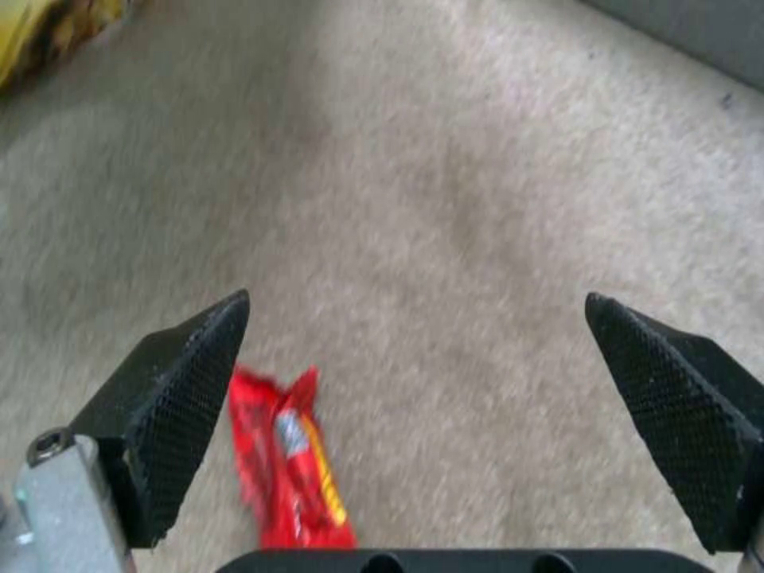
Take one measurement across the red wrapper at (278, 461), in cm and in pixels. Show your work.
True size ≈ 4.3 cm
Edge pixels: (238, 470), (324, 451)
Apparent size = √((324 − 238)² + (470 − 451)²) = 88 px
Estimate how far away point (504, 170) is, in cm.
29.4
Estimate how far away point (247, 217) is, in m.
0.248
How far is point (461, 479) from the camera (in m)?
0.202
